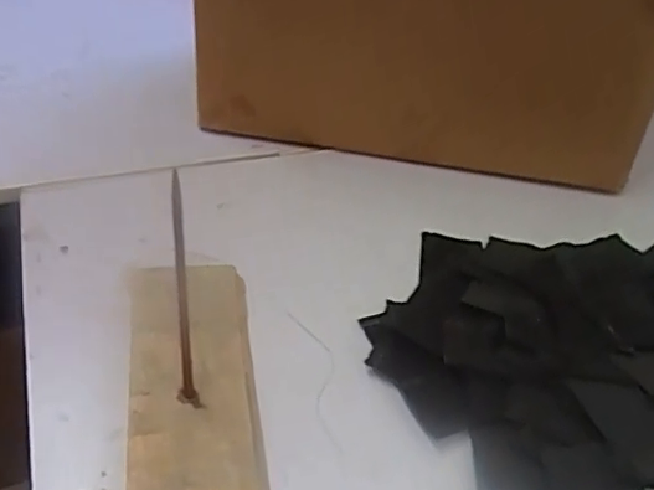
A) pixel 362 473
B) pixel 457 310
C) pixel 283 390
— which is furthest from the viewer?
pixel 457 310

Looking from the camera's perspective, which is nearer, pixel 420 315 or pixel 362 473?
pixel 362 473

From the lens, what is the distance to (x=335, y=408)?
19.47 inches

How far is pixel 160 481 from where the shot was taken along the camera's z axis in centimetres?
42.2

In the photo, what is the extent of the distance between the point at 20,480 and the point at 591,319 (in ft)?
3.02

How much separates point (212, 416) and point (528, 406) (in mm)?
216

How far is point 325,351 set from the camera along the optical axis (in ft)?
1.76

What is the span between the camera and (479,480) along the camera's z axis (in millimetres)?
452

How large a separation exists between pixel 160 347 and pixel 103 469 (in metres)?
0.09

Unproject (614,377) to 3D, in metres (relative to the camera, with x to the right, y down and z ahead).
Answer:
(0.202, 0.094, 0.504)

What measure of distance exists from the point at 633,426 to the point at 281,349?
0.25 m

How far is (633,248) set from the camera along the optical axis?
644mm

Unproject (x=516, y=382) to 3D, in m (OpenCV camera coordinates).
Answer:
(0.133, 0.097, 0.499)

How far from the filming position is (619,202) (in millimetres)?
710

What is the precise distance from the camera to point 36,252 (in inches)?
23.72

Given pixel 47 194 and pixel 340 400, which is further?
pixel 47 194

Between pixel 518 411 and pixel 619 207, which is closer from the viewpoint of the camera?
pixel 518 411

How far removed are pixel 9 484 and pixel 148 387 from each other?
2.479 ft

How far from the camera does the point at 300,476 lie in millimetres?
450

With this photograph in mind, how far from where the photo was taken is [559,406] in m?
0.49

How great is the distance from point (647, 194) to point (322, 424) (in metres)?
0.44

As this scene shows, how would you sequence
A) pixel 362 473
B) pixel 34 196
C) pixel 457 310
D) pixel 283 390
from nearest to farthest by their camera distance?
1. pixel 362 473
2. pixel 283 390
3. pixel 457 310
4. pixel 34 196

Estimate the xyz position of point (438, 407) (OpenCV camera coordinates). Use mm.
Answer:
(77, 113, 491)
